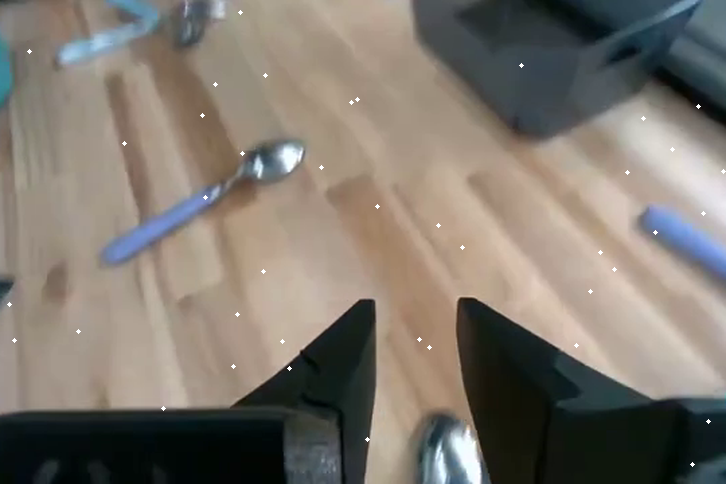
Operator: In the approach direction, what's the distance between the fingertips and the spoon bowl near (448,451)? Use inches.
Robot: 3.2 inches forward.
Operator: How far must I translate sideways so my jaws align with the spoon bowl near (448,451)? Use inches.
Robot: Maybe 1.1 inches to the right.
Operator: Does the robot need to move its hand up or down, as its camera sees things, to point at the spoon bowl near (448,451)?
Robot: The gripper should go down.
